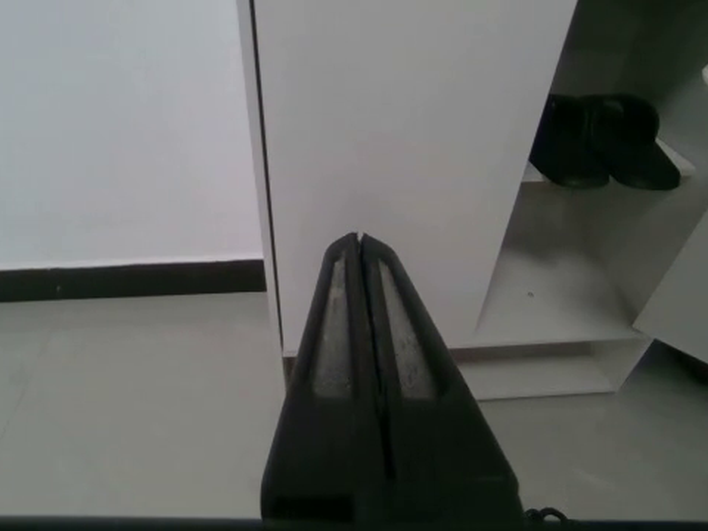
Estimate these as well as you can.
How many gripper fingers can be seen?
two
delta depth the spot at pixel (137, 289) vs the spot at pixel (317, 112) in centimetres? A rough figure will do.
The spot at pixel (137, 289) is farther from the camera than the spot at pixel (317, 112) by 42cm.
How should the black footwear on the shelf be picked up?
Grip one shoe at a time gently by its upper and lift it clear of the shelf before pulling it out.
Depth to the black slippers at (605, 140), please. (in centimetres) A rough figure will do.
The black slippers at (605, 140) have a depth from the camera of 54cm.
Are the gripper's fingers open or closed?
closed
depth from camera for the spot at pixel (484, 379)
(in centimetres) A rough figure will do.
The spot at pixel (484, 379) has a depth from the camera of 69cm.
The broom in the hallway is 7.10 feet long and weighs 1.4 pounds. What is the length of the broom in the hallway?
The broom in the hallway is 7.10 feet long.
